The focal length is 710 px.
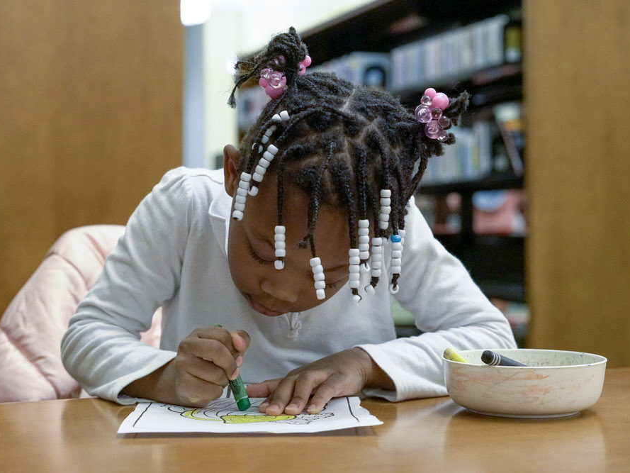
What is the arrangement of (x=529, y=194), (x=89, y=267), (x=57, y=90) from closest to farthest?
(x=89, y=267)
(x=57, y=90)
(x=529, y=194)

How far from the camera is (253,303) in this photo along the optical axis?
35.1 inches

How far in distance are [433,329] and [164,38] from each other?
3.80 feet

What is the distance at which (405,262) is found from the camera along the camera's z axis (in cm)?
106

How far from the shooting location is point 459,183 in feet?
9.96

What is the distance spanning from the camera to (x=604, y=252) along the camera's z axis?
2514 millimetres

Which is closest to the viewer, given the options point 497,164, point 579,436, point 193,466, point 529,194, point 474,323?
point 193,466

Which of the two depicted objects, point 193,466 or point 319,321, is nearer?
point 193,466

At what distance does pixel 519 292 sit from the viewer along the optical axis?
9.37ft

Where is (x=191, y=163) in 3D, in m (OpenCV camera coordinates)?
(-0.90, -0.53, 5.19)

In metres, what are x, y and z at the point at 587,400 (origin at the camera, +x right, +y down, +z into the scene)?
(0.28, 0.17, 0.72)

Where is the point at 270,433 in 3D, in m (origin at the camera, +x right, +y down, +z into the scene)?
(-0.04, 0.18, 0.65)

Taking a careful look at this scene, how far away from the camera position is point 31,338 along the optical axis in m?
1.40

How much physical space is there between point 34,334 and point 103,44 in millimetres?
775

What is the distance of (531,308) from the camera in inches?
97.3

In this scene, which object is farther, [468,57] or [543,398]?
[468,57]

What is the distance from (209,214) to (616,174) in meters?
1.91

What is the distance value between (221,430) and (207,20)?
16.8ft

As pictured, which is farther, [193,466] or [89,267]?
[89,267]

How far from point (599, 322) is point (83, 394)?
183 cm

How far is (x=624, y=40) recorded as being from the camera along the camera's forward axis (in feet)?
8.22

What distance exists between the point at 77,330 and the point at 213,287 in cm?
22

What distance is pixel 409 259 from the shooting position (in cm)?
106
